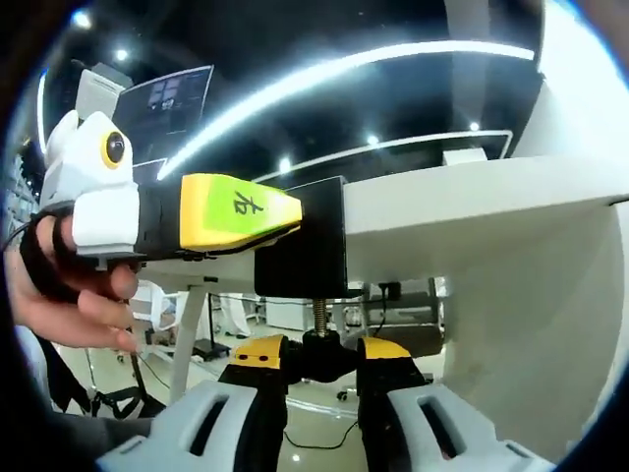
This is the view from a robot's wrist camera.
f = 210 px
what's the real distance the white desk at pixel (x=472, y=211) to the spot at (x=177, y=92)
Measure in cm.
The 3D distance between the white desk at pixel (x=472, y=211) and the spot at (x=177, y=92) comes to 105.7 centimetres.

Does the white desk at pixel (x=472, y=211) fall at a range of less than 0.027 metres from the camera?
No.

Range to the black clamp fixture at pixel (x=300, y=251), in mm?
The z-distance from the camera to the black clamp fixture at pixel (x=300, y=251) is 92 millimetres.

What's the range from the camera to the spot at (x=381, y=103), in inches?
The camera is separated from the spot at (x=381, y=103) by 94.5 inches.

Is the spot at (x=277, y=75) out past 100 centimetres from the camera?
Yes.

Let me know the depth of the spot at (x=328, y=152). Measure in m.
From the viewpoint of this photo, the spot at (x=328, y=152) is 3.436 metres away.

